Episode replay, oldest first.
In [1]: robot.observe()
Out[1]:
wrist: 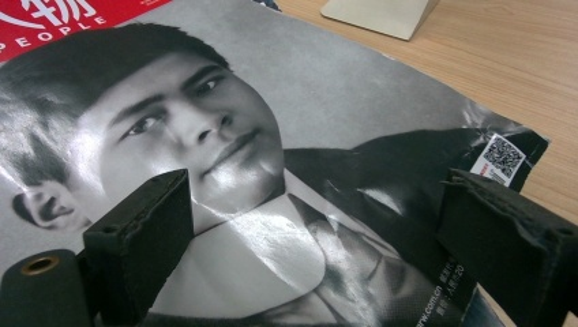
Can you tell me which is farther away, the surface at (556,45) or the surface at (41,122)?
The surface at (556,45)
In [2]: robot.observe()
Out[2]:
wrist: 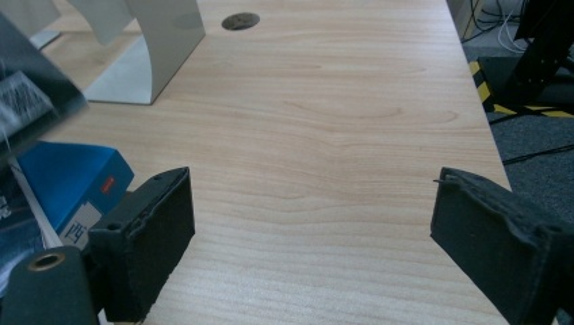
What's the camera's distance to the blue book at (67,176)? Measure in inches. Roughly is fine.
Approximately 7 inches
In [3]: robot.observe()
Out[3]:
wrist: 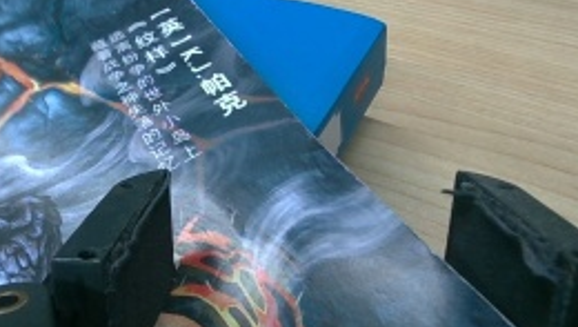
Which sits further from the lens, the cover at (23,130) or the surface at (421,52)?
The surface at (421,52)
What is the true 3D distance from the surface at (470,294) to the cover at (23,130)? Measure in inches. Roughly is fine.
Approximately 4 inches
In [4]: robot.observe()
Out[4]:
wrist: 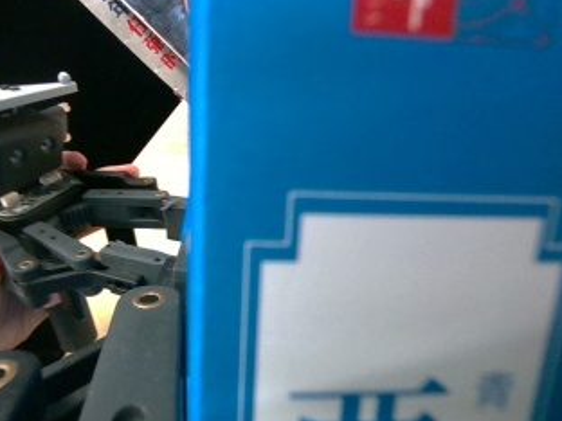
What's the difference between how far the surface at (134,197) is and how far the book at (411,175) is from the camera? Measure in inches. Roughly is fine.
Approximately 7 inches
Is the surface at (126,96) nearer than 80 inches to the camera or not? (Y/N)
Y
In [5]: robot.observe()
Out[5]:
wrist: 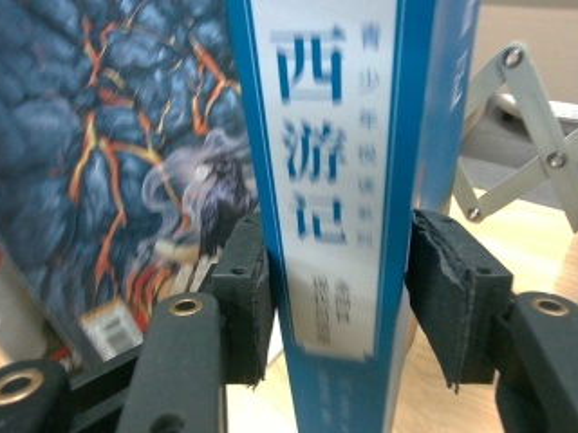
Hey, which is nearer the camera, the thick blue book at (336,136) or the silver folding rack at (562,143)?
The thick blue book
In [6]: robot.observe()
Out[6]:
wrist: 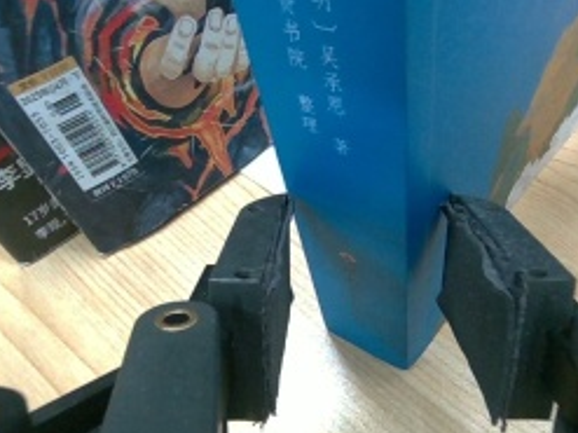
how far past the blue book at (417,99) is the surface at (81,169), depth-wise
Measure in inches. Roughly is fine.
Approximately 4 inches
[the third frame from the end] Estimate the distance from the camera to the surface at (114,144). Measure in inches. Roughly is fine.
Approximately 48 inches
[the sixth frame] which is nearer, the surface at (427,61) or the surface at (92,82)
The surface at (427,61)
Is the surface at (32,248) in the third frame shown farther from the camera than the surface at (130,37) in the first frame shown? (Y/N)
N
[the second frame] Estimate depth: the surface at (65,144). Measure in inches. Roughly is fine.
Approximately 7 inches
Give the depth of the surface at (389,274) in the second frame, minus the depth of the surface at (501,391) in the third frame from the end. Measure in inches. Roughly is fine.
4 inches
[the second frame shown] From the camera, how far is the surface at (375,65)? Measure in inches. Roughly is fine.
Approximately 11 inches
